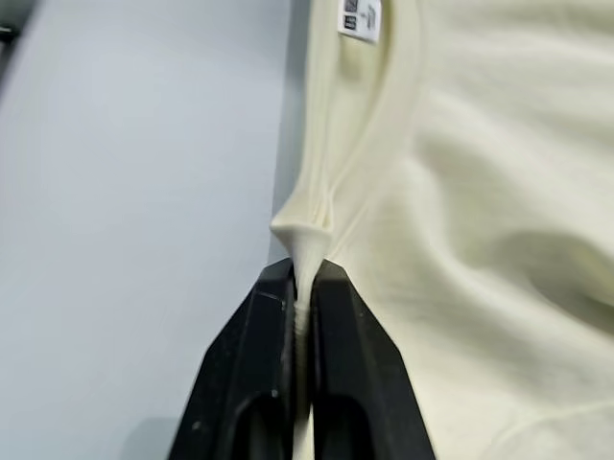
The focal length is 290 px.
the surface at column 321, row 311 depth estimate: 0.07 m
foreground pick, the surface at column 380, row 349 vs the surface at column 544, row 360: The surface at column 380, row 349
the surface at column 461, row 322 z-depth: 0.10 m
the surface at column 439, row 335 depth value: 0.10 m
